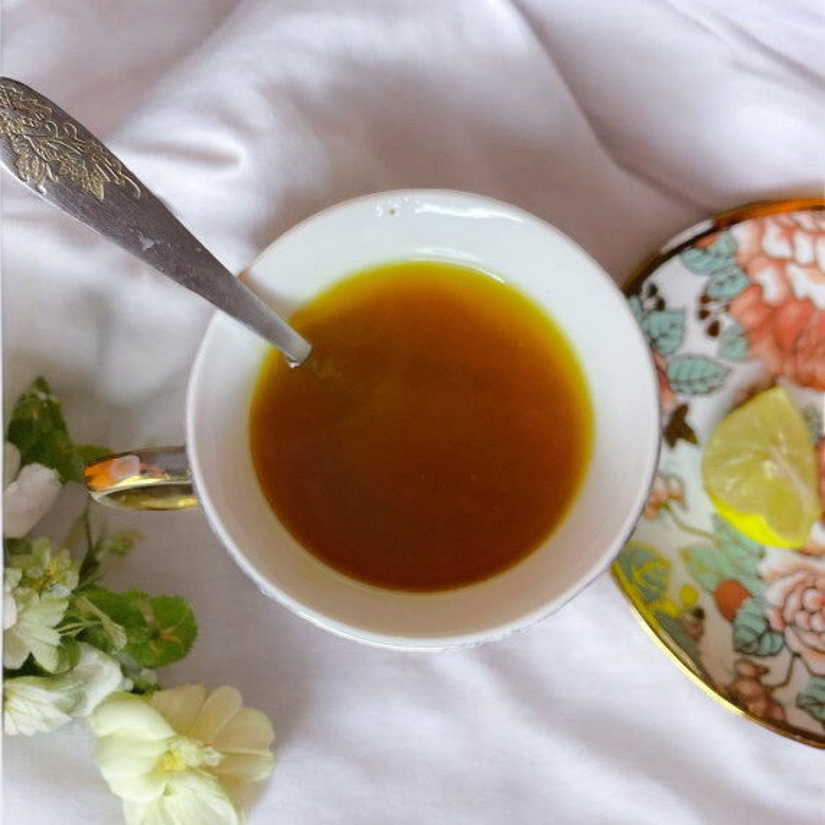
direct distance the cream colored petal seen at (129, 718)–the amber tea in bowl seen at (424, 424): 8.4cm
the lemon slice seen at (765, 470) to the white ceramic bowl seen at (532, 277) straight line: 6.7cm
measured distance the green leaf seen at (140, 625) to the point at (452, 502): 6.8cm
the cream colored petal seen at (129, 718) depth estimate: 29.9cm
